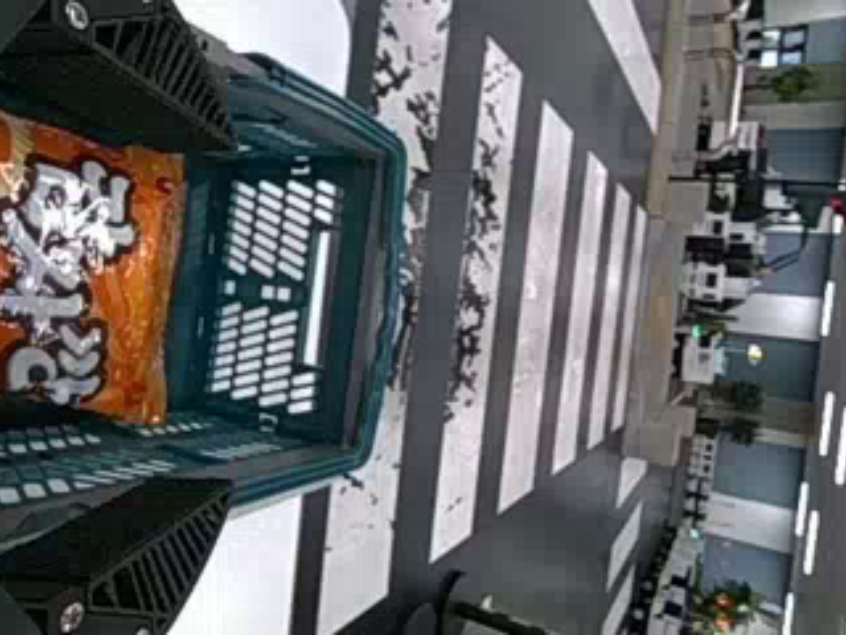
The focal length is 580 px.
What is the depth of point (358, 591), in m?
2.005
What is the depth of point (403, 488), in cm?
219.9
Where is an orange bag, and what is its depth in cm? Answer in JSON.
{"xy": [77, 205], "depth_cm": 27.9}
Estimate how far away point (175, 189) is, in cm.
34.3
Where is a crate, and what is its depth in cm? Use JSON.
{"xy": [284, 302], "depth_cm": 38.6}
